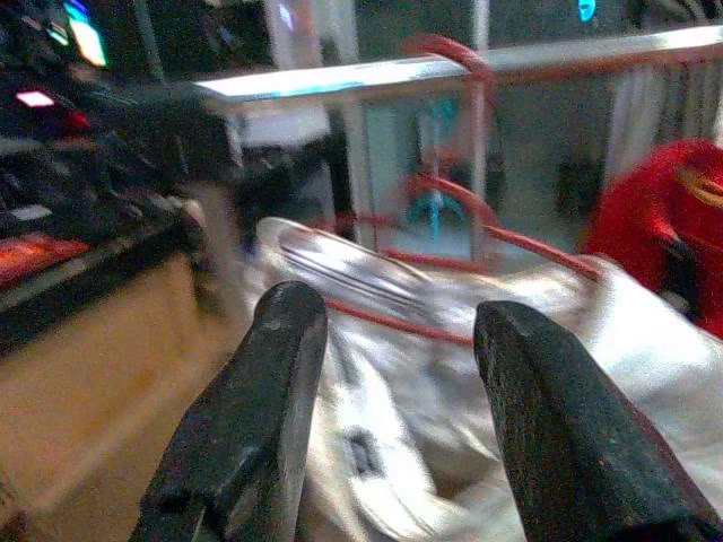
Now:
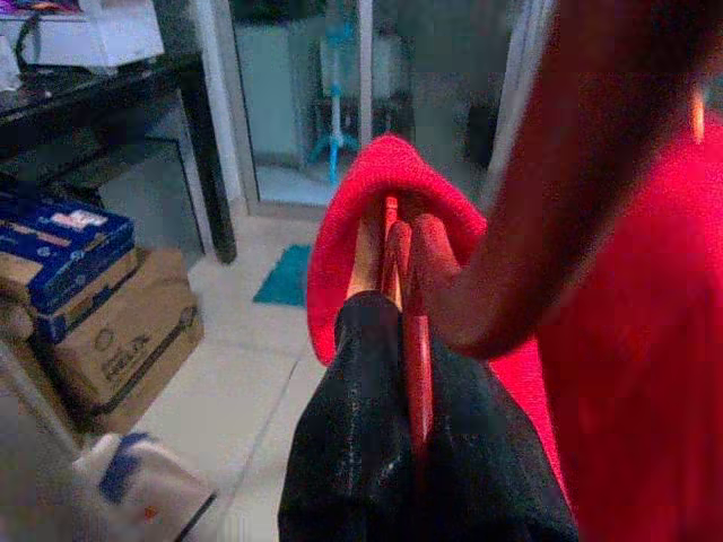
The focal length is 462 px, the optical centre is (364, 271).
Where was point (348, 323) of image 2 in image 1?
on the gripper
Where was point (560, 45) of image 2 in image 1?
on the gripper
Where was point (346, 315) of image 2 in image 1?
on the gripper
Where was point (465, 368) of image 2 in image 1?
on the gripper
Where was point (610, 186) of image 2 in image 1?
on the gripper
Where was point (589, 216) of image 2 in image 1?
on the gripper
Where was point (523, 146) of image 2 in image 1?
on the gripper
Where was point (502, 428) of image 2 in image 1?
on the gripper
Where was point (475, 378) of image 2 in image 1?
on the gripper
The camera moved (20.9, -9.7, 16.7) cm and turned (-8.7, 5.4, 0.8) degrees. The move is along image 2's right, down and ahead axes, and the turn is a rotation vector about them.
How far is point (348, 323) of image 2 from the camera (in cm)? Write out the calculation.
In image 1: it moves with the camera, so can't triangulate
Depth by eye ~ 8.1 cm
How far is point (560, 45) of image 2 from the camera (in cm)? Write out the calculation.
In image 1: it moves with the camera, so can't triangulate
Depth by eye ~ 5.1 cm
